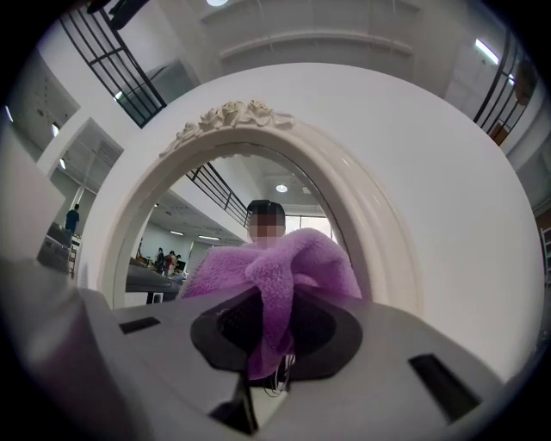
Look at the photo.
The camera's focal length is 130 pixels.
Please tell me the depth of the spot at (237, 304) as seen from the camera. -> 6.5 cm
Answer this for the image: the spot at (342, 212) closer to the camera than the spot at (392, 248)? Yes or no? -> No
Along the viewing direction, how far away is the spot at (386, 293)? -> 6.5 cm
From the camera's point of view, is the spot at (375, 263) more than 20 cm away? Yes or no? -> No
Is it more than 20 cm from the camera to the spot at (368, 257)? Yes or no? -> No
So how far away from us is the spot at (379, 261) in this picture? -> 7.5 cm
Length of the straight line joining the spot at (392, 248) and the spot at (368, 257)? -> 2.1 cm
